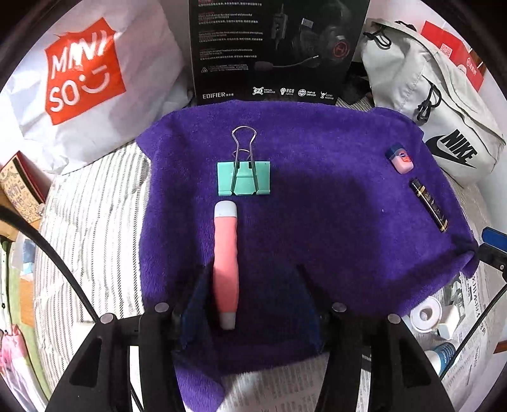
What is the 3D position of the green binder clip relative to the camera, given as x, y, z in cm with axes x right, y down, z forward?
(-0.6, -3.3, 14.8)
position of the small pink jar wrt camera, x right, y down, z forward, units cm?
(18.1, -7.2, 17.4)
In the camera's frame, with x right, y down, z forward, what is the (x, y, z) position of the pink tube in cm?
(-1.5, 2.7, 12.1)
